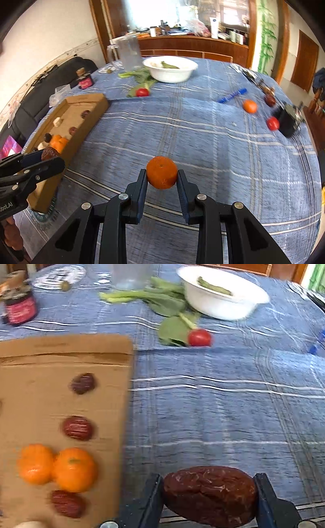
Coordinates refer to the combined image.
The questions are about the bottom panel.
Prompt: Looking at this photo, is the surface at (153, 426) or the large wrinkled red date at (211, 496) farther from where the picture was taken? Tell me briefly.
Response: Looks like the surface at (153, 426).

Prompt: distance camera the cardboard tray at (20, 353)
I need it in cm. Answer in a sentence.
Response: It's 27.9 cm away.

Prompt: Give me the range from the camera to the surface at (25, 526). I need it in cm. Tell me briefly.
Response: 13.6 cm or so.

Prompt: how far away is the surface at (68, 325) from the camera in this shot
I need it in cm. Tell me briefly.
Response: Roughly 35.3 cm.

Prompt: How far would I have to move to get from the cardboard tray at (20, 353) to the large wrinkled red date at (211, 496) in a straight line, in cm? Tell me briefly.
Response: ~29.3 cm

Prompt: How far away from the viewer does the surface at (302, 494) sit, in cm? Tell me briefly.
Response: Somewhere near 18.5 cm.

Prompt: camera to the surface at (58, 377) distance pls
I need it in cm. Tell me briefly.
Response: 27.5 cm from the camera.

Prompt: Going by depth from the camera, is the surface at (134, 339) the nearer one relative to the surface at (283, 288)? Answer yes or no.
Response: Yes

